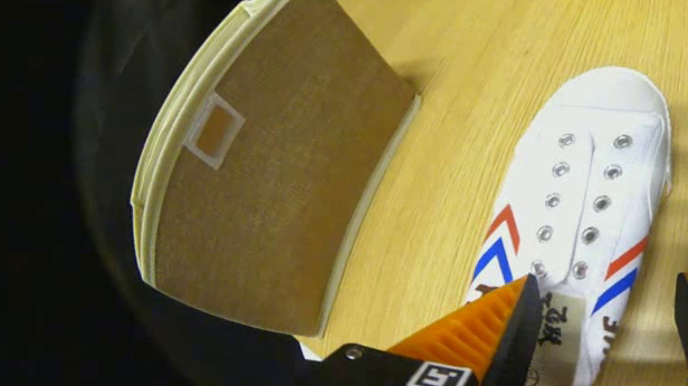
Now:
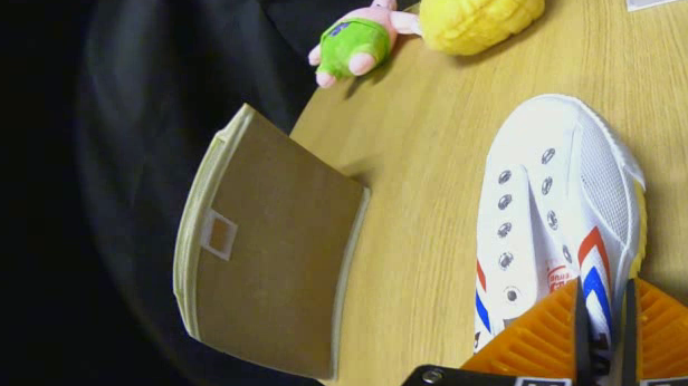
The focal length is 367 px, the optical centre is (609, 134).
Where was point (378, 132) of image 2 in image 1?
[442, 34]
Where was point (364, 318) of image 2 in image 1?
[380, 264]
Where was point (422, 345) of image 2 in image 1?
hidden
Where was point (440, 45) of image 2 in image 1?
out of view
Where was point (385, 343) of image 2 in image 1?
[408, 301]
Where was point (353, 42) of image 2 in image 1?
out of view
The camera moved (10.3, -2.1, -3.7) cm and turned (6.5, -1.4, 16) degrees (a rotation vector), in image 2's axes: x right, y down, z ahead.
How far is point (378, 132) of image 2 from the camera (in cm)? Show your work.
Match in image 1: (442, 34)
Lens distortion: too large to triangulate
Estimated depth ≈ 41.4 cm
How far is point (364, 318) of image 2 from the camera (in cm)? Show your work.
Match in image 1: (380, 264)
Lens distortion: too large to triangulate
Estimated depth ≈ 24.2 cm
